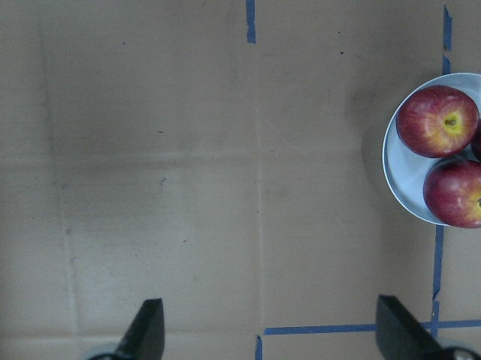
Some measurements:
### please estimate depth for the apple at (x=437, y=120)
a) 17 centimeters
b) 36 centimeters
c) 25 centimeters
b)

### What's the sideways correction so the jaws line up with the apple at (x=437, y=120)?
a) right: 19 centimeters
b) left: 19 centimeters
a)

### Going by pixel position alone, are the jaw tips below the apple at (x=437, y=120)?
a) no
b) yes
b)

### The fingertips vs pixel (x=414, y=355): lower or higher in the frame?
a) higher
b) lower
a)

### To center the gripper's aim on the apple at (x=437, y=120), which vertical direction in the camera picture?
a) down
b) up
b)

